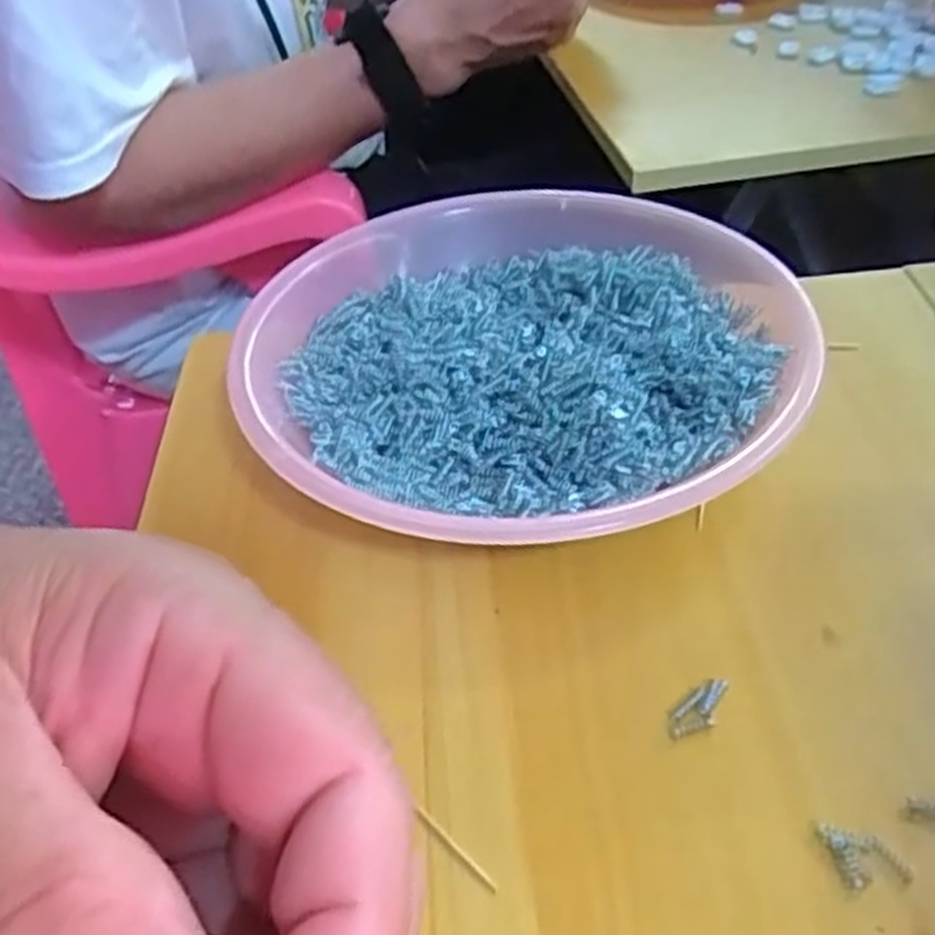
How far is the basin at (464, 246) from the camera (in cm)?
32.5
